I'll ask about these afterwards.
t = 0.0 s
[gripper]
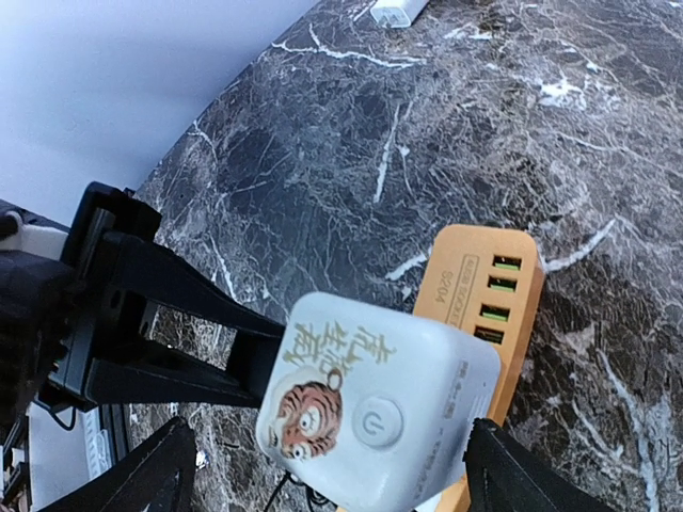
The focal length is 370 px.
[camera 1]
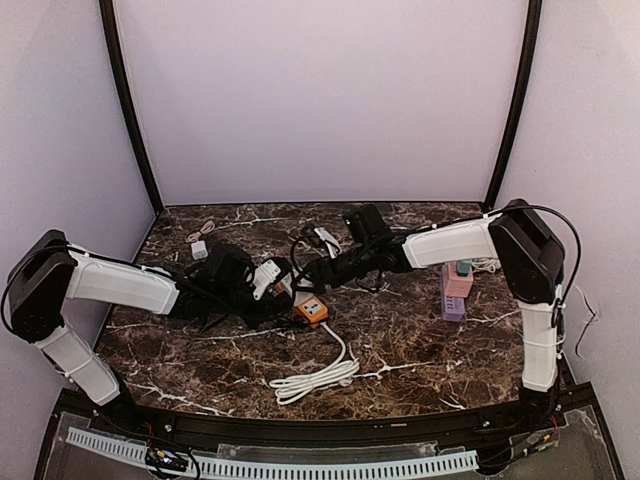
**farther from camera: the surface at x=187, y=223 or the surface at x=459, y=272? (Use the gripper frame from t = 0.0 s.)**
Measured from the camera, the farther of the surface at x=187, y=223 and the surface at x=459, y=272 is the surface at x=187, y=223.

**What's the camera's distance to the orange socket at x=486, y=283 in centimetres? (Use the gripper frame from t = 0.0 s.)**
From where the picture was taken, the orange socket at x=486, y=283 is about 14.2 centimetres away.

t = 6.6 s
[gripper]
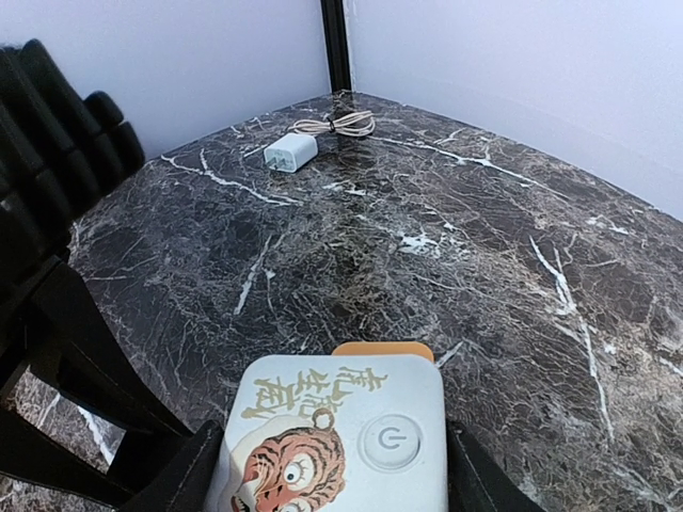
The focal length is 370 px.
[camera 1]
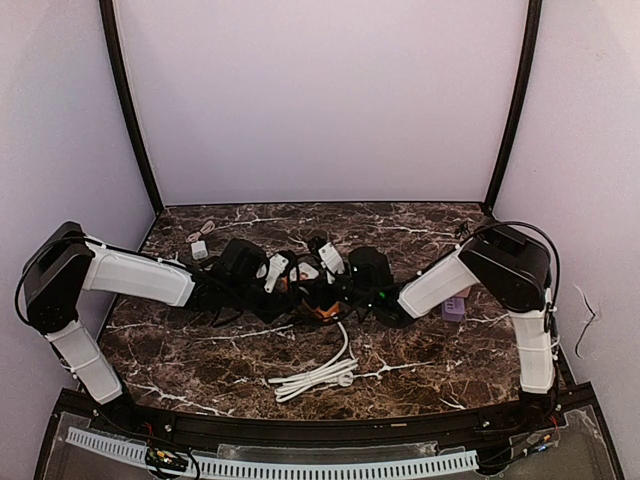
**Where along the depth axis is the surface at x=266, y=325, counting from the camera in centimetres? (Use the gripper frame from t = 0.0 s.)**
The z-distance from the camera to the surface at x=266, y=325 is 14.8 centimetres.

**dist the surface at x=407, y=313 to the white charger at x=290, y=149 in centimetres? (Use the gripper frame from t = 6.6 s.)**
Between the surface at x=407, y=313 and the white charger at x=290, y=149, the distance is 22.5 centimetres.

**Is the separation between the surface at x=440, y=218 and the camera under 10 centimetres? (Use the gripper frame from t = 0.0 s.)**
no

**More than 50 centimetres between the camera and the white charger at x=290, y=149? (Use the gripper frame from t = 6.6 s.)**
no

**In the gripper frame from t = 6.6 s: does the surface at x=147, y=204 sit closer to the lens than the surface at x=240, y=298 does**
no

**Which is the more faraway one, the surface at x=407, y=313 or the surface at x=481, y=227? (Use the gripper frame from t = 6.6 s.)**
Checking the surface at x=407, y=313 against the surface at x=481, y=227, the farther from the camera turns out to be the surface at x=481, y=227.

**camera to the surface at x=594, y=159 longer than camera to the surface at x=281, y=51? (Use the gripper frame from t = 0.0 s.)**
no

